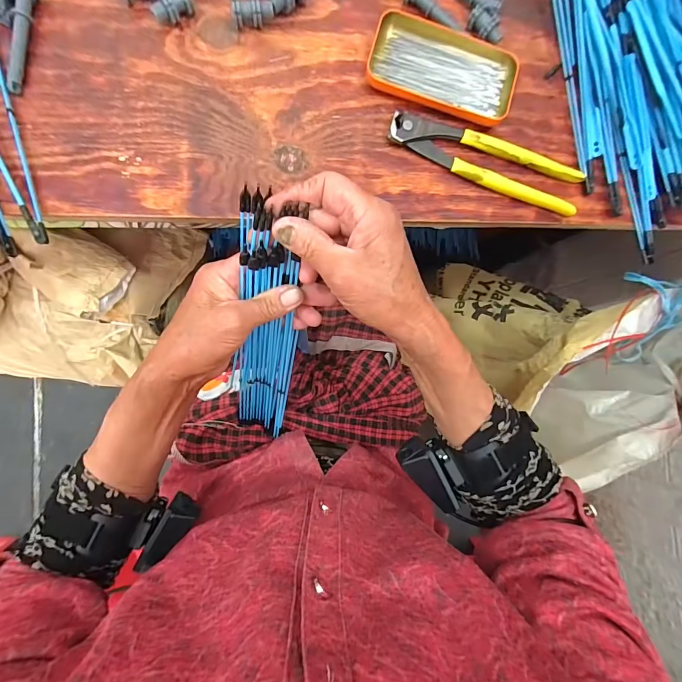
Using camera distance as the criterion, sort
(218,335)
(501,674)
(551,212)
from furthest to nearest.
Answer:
(551,212)
(218,335)
(501,674)

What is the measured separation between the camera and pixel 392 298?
0.820ft

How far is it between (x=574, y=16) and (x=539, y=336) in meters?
0.39

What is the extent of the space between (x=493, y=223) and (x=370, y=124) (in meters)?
0.16

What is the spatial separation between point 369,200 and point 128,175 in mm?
244

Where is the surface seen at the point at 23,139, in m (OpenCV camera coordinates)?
(-0.283, -0.180, 0.336)

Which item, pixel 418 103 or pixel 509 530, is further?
pixel 418 103

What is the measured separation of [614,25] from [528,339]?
1.301 ft

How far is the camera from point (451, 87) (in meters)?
0.38

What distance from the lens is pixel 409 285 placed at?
0.25 metres

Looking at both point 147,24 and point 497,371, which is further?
point 497,371

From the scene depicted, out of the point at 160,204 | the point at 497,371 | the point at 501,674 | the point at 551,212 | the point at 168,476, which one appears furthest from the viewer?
the point at 497,371

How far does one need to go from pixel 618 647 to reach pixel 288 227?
321mm

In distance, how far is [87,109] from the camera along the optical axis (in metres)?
0.35

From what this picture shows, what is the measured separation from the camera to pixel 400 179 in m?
0.37

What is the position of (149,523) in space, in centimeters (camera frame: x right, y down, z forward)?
(-16.8, 16.1, 33.2)

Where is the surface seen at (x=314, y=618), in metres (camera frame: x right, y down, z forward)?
(-0.014, 0.150, 0.204)

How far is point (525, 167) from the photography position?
39.2 cm

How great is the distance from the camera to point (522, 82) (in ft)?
1.32

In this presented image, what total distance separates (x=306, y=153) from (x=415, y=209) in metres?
0.12

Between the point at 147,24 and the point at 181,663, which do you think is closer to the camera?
the point at 181,663

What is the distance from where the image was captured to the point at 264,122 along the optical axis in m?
0.36

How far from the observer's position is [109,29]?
35.6 centimetres
